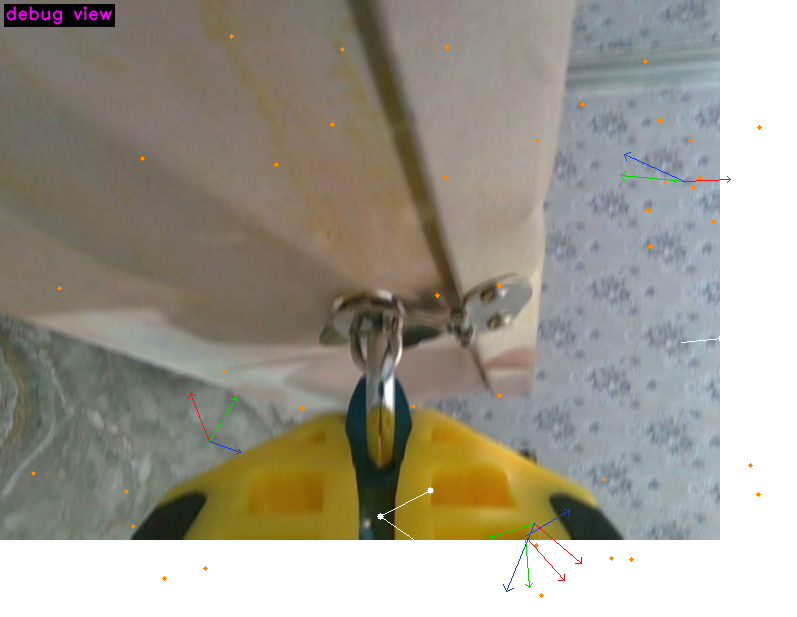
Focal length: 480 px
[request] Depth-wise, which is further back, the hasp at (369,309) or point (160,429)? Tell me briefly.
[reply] The farther one is point (160,429).
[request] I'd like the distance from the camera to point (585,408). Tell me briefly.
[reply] I'd estimate 60.7 cm.
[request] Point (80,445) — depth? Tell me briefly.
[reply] It's 14.6 cm away.
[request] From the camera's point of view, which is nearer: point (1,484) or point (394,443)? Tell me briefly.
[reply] Point (394,443) is the nearer one.
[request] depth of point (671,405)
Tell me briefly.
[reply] Its depth is about 57.6 cm.
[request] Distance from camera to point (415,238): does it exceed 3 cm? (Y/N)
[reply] Y
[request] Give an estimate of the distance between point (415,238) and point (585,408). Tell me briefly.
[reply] Around 63.8 cm, point to point.
